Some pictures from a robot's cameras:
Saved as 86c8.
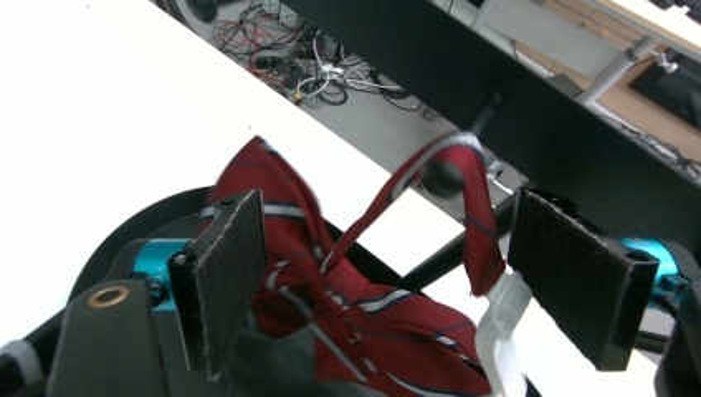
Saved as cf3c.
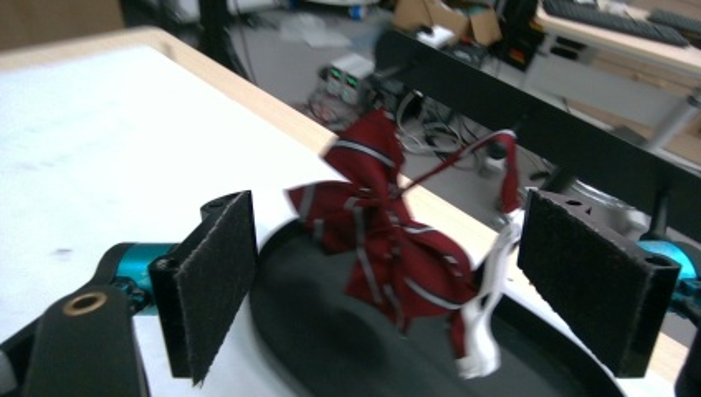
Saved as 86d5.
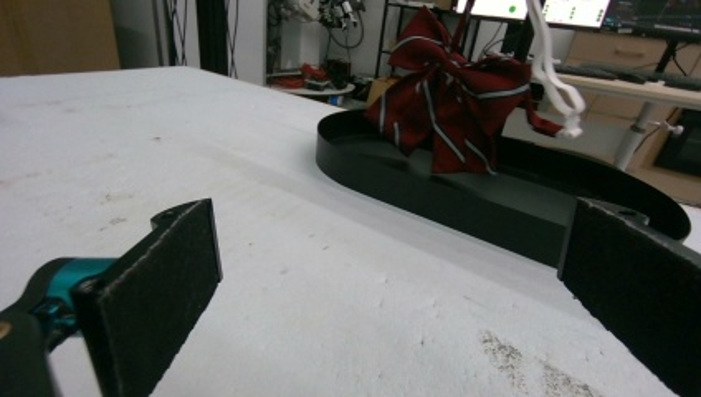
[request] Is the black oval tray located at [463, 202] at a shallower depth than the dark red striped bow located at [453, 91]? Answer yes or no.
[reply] Yes.
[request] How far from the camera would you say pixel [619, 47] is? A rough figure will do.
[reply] 1941 millimeters.
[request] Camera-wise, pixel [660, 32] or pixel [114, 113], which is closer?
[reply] Pixel [114, 113].
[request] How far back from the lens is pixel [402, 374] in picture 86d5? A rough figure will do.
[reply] 147 millimeters.
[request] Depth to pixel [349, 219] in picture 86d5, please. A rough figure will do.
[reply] 249 millimeters.
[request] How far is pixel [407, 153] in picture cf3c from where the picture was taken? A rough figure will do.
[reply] 1560 millimeters.
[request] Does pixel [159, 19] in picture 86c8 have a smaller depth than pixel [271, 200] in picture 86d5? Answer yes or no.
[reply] No.
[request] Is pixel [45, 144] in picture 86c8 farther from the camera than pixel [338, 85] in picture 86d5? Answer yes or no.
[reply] No.
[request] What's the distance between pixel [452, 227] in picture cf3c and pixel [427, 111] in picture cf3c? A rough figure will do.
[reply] 1386 millimeters.
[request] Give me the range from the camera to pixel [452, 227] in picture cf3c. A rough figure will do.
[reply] 395 millimeters.
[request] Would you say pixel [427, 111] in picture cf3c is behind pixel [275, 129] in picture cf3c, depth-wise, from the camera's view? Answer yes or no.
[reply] Yes.
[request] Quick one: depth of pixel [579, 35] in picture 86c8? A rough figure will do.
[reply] 1418 millimeters.
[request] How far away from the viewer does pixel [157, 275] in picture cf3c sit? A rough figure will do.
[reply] 62 millimeters.
